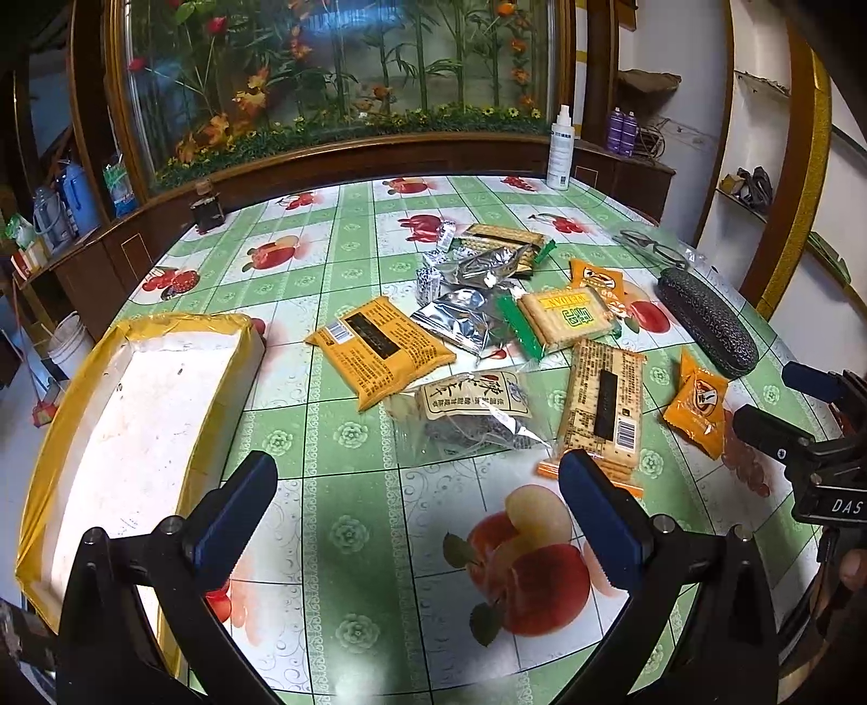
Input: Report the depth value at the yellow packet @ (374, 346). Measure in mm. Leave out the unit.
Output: 240
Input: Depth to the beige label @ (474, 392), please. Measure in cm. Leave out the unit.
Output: 18.1
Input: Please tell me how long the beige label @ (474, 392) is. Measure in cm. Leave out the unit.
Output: 6.1
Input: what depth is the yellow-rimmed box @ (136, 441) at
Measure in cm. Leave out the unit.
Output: 20.0
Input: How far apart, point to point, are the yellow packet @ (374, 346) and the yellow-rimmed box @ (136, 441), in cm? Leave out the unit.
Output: 22.3
